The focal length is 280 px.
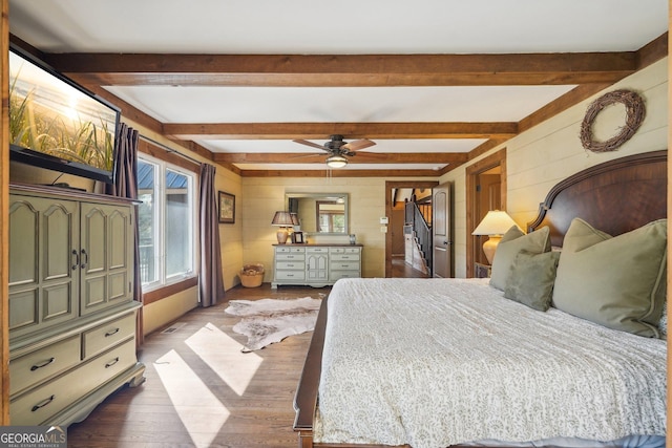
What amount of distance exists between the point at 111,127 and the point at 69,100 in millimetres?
352

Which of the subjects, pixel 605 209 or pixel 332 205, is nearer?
pixel 605 209

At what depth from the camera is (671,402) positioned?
634 mm

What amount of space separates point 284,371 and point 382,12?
8.54ft

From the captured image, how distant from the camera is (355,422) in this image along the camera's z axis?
1060mm

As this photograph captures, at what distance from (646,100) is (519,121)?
4.49 ft

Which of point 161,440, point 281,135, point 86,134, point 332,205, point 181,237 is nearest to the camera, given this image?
point 161,440

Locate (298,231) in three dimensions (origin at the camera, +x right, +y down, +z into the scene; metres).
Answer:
(-0.78, 0.15, 5.86)

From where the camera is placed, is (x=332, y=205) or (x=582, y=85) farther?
(x=332, y=205)

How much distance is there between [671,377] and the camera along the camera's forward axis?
0.67 metres

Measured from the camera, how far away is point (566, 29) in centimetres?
174

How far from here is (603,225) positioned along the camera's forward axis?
6.82ft

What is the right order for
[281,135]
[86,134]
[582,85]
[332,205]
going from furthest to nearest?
1. [332,205]
2. [281,135]
3. [582,85]
4. [86,134]

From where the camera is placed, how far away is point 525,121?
3129 mm

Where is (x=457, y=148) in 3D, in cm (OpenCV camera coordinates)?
(190, -118, 440)

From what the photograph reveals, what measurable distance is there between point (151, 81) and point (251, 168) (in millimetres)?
3652

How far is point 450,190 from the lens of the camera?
508cm

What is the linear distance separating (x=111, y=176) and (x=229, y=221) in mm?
3186

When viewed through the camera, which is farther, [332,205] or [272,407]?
[332,205]

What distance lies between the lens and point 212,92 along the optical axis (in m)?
2.56

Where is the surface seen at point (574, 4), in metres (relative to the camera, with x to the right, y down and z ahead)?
(1.31, -1.20, 1.54)

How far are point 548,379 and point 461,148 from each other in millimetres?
3968

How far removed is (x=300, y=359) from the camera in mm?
2498
